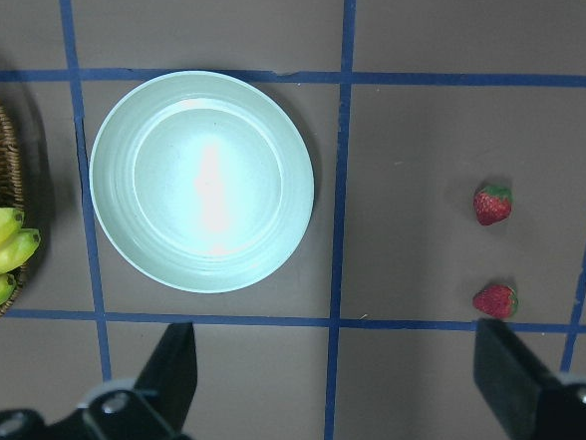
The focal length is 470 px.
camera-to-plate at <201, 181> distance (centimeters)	42.8
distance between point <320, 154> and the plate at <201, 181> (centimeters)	11.1
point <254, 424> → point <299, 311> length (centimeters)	14.7
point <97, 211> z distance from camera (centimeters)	41.5
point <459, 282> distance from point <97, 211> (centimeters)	34.5
